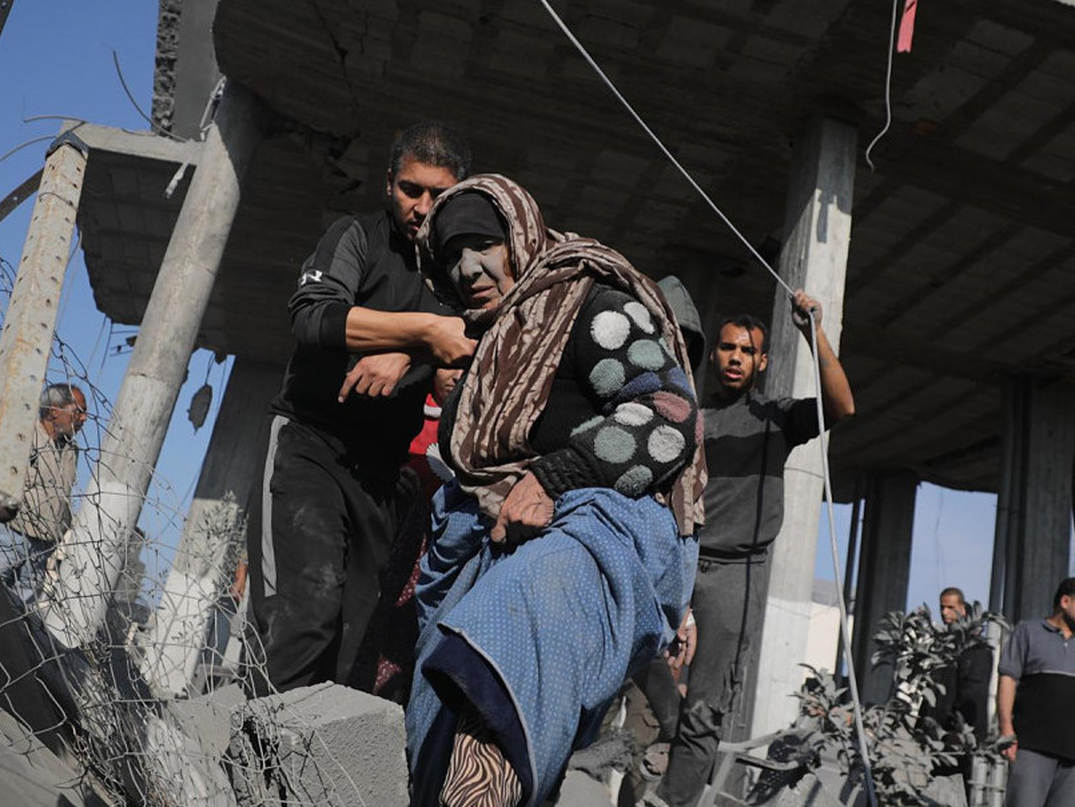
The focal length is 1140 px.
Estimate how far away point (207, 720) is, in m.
3.014
